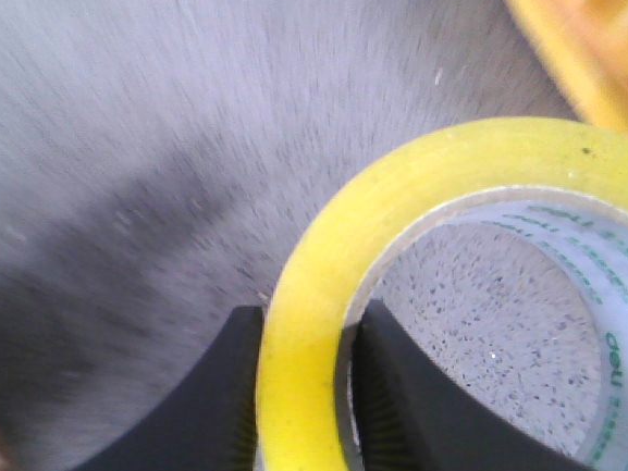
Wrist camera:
- camera to point (328, 417) distance pls
- about 9.4 centimeters
- camera to point (266, 453) distance pls
- about 9.3 centimeters
- camera to point (541, 183) distance pls
- about 9.7 centimeters
- camera to point (172, 20) distance pls
- about 32.1 centimeters
